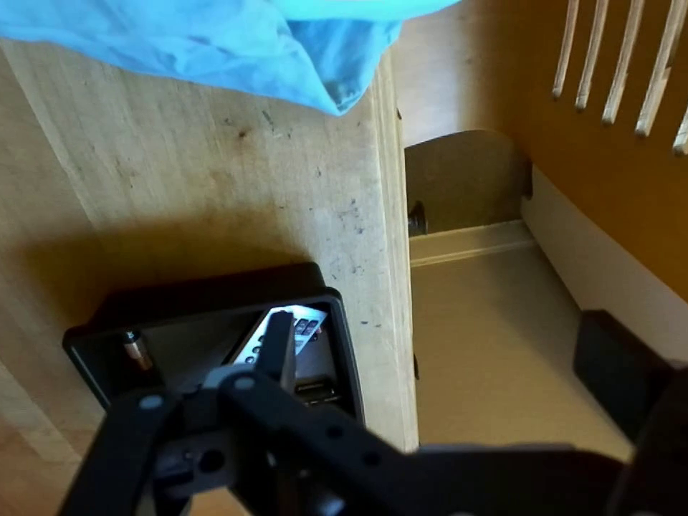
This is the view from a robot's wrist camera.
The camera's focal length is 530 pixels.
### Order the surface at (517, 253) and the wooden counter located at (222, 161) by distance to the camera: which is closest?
The wooden counter located at (222, 161).

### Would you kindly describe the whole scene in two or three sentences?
A dark gripper reaches in from the bottom of the view, over a black tray with a few small items inside, set on a worn wooden surface. Blue fabric lies at the top, casting a soft bright patch of colour. To the right, beyond the edge of the wood, there is a pale lower surface and an orange-brown panel with a row of slots.

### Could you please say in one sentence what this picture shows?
It shows a gripper above a black tray holding a white remote-like object and other small items on a wooden surface, with blue fabric nearby.

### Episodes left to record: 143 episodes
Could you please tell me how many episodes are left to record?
143 episodes

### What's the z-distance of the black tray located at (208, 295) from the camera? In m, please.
0.321 metres.

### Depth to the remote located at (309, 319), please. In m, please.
0.328 metres.

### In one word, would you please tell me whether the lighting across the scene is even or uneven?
Uneven

